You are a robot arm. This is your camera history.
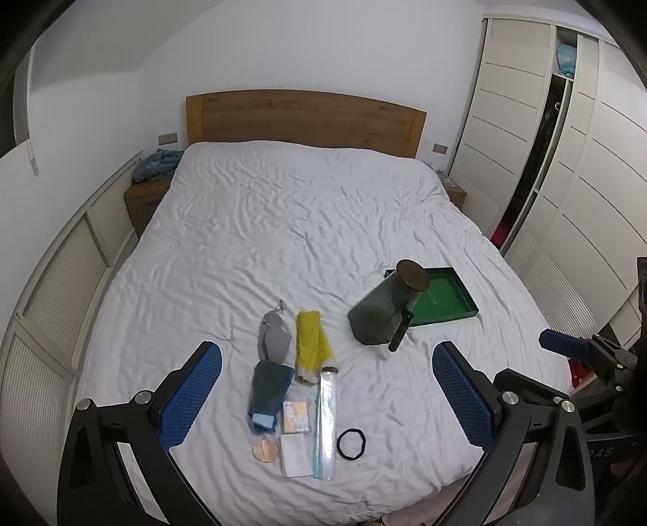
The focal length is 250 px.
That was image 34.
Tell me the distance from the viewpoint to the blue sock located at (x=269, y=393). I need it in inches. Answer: 19.7 in
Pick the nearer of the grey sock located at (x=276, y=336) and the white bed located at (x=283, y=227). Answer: the grey sock
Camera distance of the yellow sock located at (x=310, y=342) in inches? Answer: 24.3 in
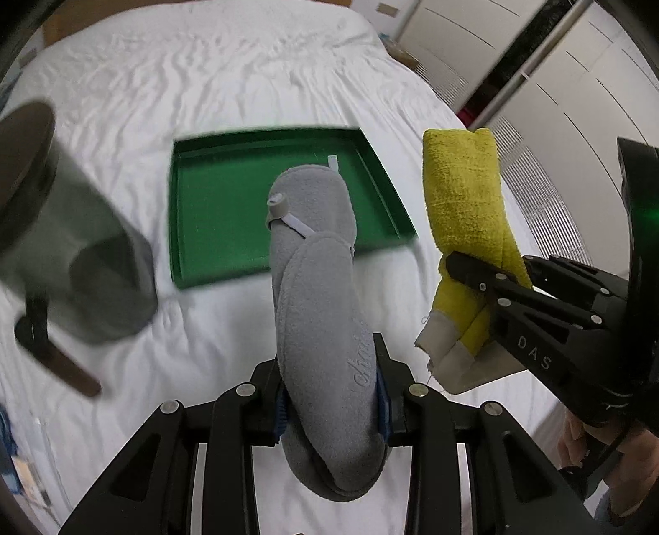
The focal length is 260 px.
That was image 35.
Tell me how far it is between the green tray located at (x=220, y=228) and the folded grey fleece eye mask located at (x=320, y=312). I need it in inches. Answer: 10.0 in
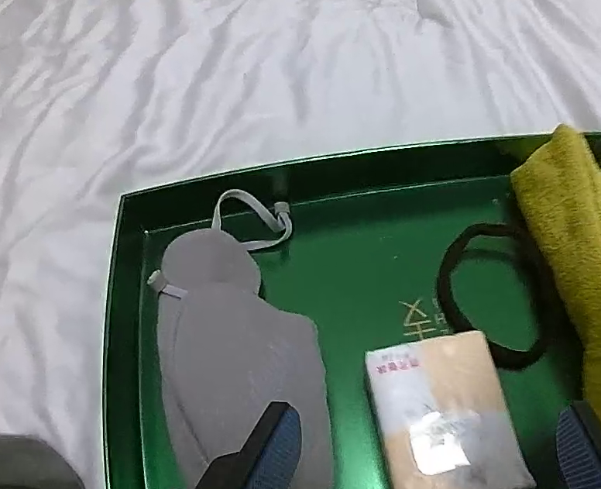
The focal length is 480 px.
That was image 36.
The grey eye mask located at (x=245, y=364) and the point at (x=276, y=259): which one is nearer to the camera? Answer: the grey eye mask located at (x=245, y=364)
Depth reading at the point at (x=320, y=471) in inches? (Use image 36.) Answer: 6.3 in
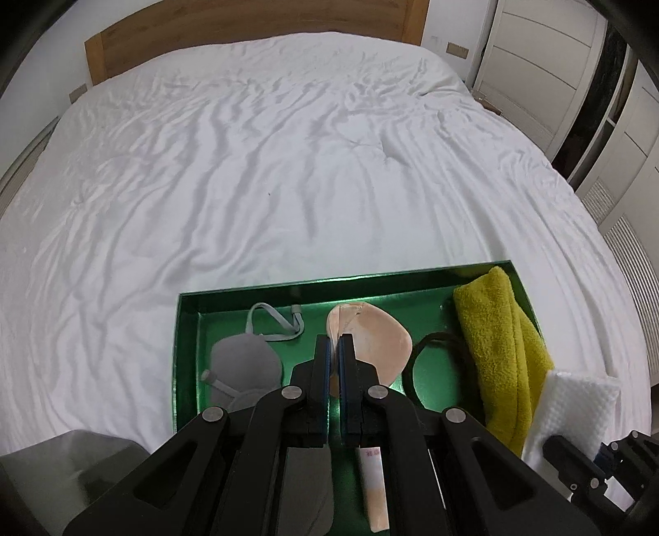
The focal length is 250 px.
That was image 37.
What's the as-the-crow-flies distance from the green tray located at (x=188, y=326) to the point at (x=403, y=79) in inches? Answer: 32.4 in
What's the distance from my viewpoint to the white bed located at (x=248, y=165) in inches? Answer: 11.3 in
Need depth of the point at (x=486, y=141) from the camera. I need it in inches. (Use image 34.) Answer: 62.8 in
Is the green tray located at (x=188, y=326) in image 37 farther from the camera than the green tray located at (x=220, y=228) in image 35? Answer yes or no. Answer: no
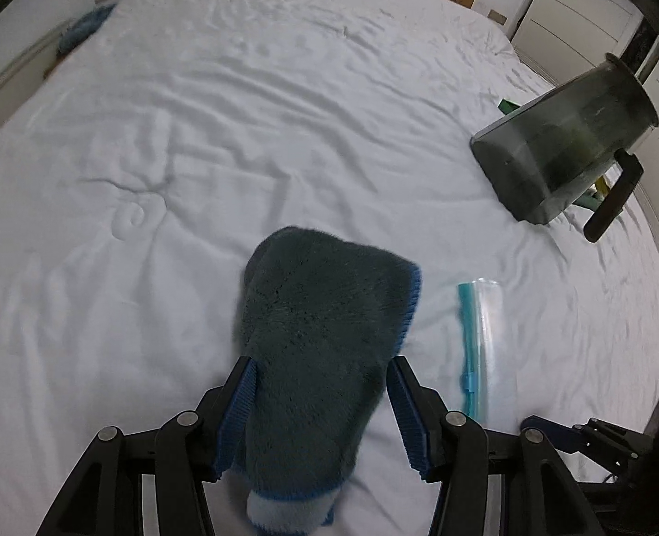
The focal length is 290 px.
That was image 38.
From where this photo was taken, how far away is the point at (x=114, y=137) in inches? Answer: 8.1 in
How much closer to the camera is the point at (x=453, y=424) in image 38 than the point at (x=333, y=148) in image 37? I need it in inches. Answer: 9.9 in
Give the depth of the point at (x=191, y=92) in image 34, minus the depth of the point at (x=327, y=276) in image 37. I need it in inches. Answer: 38.9 in
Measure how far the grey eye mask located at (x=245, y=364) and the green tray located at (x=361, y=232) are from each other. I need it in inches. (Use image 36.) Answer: 4.4 in
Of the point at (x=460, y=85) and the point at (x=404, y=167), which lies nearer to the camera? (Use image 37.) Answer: the point at (x=404, y=167)
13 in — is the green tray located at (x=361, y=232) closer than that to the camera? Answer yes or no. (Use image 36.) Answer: yes
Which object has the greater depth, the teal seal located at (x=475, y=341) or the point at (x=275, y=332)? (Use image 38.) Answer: the teal seal located at (x=475, y=341)
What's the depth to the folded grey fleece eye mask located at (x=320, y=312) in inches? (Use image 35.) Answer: 3.2 in
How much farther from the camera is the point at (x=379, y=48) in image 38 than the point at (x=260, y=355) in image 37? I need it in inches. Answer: 8.9 in
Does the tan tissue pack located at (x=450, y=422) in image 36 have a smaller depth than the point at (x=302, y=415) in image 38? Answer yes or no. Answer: no
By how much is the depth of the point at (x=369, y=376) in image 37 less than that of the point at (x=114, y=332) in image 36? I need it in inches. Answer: 4.9 in
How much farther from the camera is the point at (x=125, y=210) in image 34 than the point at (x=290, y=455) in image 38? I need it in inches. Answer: 50.1 in
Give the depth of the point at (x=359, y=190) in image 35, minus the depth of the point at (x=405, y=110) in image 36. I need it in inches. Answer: 2.6 in
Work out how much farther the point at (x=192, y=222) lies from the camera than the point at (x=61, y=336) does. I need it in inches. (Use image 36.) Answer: 1.5 in
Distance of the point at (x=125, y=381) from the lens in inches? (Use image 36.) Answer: 8.3 in
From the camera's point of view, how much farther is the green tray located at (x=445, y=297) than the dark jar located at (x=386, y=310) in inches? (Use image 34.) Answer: 8.7 in
